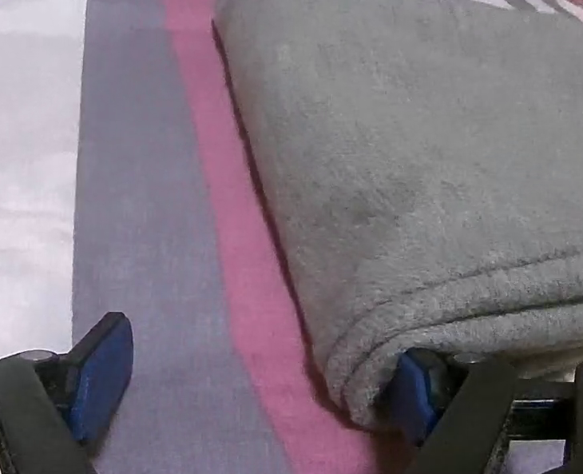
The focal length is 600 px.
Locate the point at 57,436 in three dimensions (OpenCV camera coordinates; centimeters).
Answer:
(-3.2, 2.8, 7.5)

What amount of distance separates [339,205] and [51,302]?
0.082 metres

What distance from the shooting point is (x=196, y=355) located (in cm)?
15.2

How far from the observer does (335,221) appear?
163 mm

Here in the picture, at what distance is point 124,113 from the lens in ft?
0.755

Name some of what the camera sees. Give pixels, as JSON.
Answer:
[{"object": "grey pants", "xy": [483, 144]}]

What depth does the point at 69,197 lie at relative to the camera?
0.600ft

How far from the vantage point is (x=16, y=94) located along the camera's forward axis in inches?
8.68

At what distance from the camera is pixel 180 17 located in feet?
1.062

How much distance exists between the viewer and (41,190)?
0.594ft

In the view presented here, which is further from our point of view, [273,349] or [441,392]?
[273,349]

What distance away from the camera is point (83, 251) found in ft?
0.548

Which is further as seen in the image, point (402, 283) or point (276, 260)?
point (276, 260)

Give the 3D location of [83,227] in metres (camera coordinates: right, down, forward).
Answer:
(-0.063, -0.002, 0.175)

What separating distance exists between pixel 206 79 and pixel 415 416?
0.671ft

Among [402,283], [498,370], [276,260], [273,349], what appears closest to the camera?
[498,370]

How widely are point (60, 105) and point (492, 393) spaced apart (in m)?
0.197
